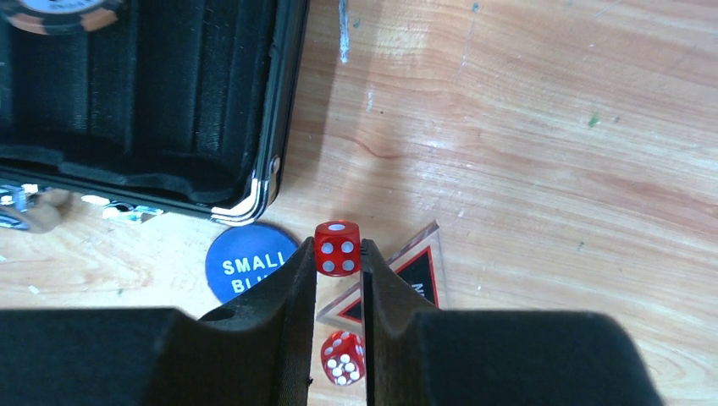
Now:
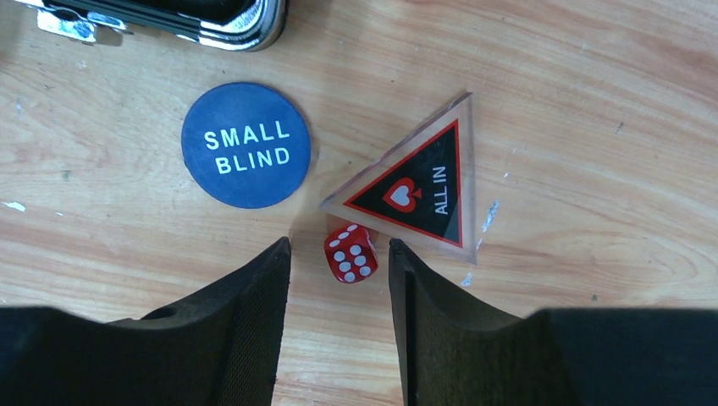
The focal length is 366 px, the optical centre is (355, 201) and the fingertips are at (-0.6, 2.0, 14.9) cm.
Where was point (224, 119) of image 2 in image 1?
[238, 251]
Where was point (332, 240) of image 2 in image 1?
[327, 347]
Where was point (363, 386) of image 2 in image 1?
out of view
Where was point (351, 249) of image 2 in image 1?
[342, 358]
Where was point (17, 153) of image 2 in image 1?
[86, 277]
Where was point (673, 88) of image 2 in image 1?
[626, 212]
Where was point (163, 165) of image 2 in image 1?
[192, 284]
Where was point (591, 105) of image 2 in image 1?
[550, 228]
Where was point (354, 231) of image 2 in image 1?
[346, 339]
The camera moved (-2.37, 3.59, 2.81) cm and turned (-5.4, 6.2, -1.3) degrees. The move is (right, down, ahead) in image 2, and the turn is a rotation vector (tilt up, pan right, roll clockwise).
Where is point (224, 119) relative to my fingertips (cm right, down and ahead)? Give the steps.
Match in image 1: (238, 251)
Lens distortion: small
With the camera's turn undone = (238, 251) rotated by (5.4, -6.2, 1.3) degrees = (193, 214)
Shift in y = 214 - 119 = 95 px
Pixels from centre = 214 - 201 = 13 px
Depth = (focal length * move down - pixels from centre * move ahead) / shift = (366 * 3.59 - 13 * 2.81) / 95 = (1313.94 - 36.53) / 95 = 1277.41 / 95 = 13.4 cm
Right of the camera = (x - centre x) * depth / focal length = (224 - 355) * 13.4 / 366 = -4.8 cm
Down from the camera = (y - centre y) * depth / focal length = (119 - 201) * 13.4 / 366 = -3.0 cm
Offset = (right, down, depth) - fingertips = (-4.8, -3.0, 13.4) - (-0.6, 2.0, 14.9) = (-4.2, -5.0, -1.5) cm
Would closing now pinch that exact spot? no
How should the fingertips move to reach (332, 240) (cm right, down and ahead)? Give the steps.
Match in image 1: (327, 347)
Lens distortion: small
With the camera's turn undone = (327, 347) rotated by (5.4, -6.2, 1.3) degrees = (285, 309)
Shift in y = 309 - 240 = 69 px
Pixels from centre = 309 - 201 = 108 px
Depth = (focal length * move down - pixels from centre * move ahead) / shift = (366 * 3.59 - 108 * 2.81) / 69 = (1313.94 - 303.48) / 69 = 1010.46 / 69 = 14.6 cm
Right of the camera = (x - centre x) * depth / focal length = (332 - 355) * 14.6 / 366 = -0.9 cm
Down from the camera = (y - centre y) * depth / focal length = (240 - 201) * 14.6 / 366 = 1.6 cm
Offset = (right, down, depth) - fingertips = (-0.9, 1.6, 14.6) - (-0.6, 2.0, 14.9) = (-0.3, -0.4, -0.3) cm
Would closing now pinch that exact spot? yes
